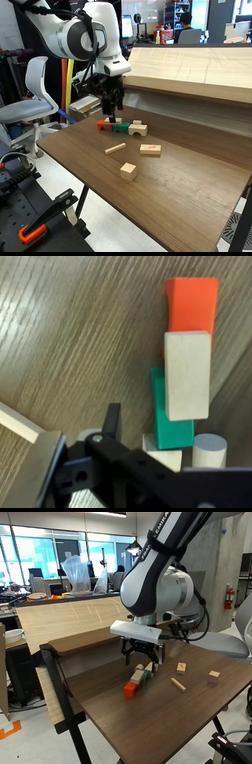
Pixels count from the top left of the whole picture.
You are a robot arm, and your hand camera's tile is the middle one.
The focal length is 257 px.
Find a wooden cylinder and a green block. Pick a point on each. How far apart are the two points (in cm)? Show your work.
Wooden cylinder: at (209, 452), depth ≈ 21.0 cm
Green block: at (174, 435), depth ≈ 20.1 cm
Gap in the image plane ≈ 3.4 cm
Depth gap = 21.0 − 20.1 = 0.9 cm
Total distance = √(gap in the image plane² + depth gap²) = √(3.4² + 0.9²) = 3.5 cm
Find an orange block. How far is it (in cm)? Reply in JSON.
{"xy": [193, 306], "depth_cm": 16.7}
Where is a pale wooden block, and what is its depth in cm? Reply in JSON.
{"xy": [188, 375], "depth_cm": 17.1}
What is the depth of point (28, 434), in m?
0.20
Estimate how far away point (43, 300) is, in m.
0.19
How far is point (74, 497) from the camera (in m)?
0.23
